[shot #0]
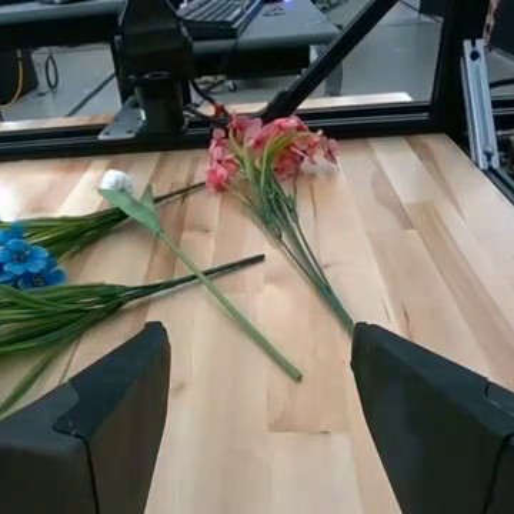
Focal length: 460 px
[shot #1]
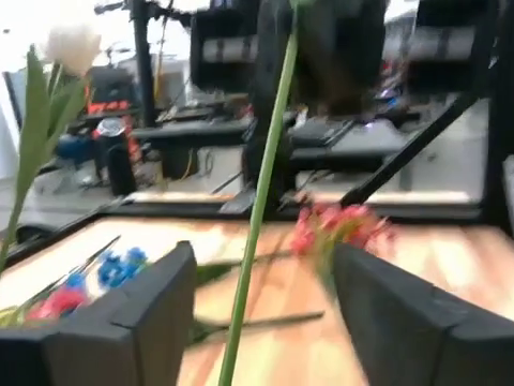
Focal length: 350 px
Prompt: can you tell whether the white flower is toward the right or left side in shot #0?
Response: Left.

